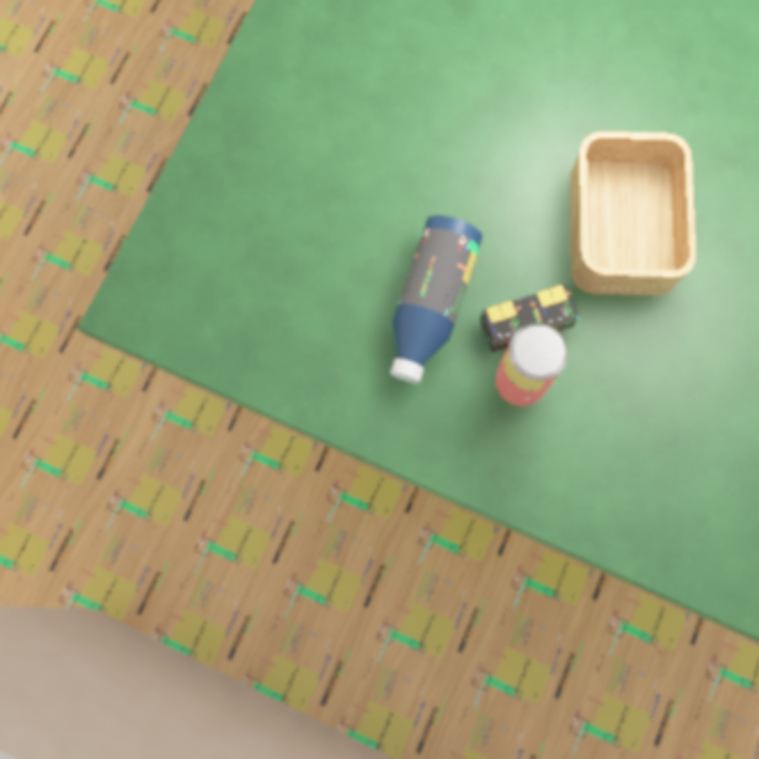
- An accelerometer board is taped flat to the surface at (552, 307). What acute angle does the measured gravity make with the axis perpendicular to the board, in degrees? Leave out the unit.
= 0
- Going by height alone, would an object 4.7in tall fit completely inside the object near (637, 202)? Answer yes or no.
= No
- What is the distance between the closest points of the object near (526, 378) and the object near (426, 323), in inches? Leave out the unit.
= 2.2
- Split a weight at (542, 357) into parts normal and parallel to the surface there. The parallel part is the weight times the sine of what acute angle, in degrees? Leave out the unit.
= 0
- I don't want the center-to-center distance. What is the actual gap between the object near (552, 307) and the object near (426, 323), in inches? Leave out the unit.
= 0.9
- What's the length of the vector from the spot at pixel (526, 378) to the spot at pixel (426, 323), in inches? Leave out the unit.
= 5.1
